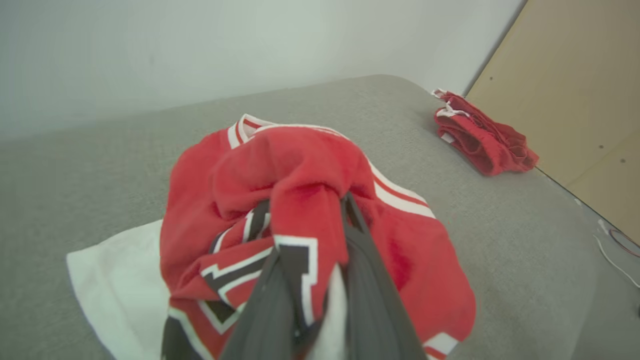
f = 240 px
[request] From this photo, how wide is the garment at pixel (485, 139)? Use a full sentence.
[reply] A grasp on the garment at pixel (485, 139) requires a jaw opening of about 6.0 centimetres.
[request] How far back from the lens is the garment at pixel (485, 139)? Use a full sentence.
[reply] In this image, the depth of the garment at pixel (485, 139) is roughly 32.6 centimetres.
